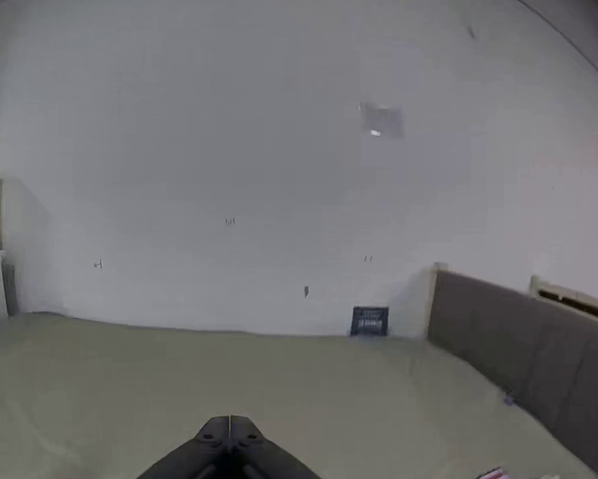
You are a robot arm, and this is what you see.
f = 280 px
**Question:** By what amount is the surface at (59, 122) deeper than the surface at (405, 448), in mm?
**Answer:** 583 millimetres

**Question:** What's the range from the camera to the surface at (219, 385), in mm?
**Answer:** 667 millimetres

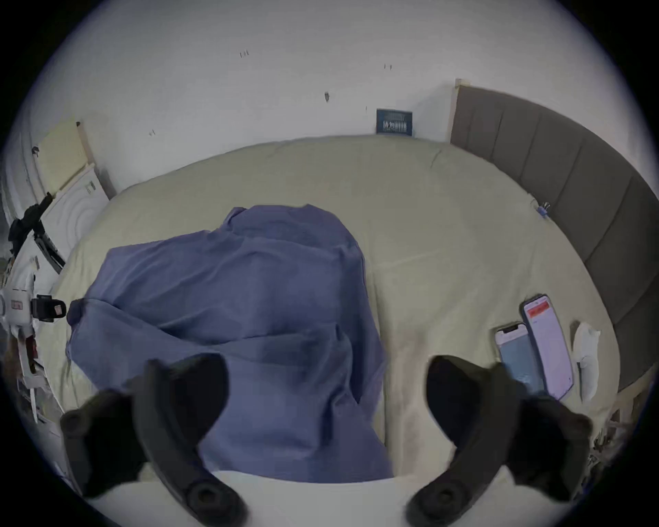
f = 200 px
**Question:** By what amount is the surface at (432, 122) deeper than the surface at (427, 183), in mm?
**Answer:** 322 millimetres

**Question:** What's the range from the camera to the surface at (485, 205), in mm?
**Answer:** 313 millimetres

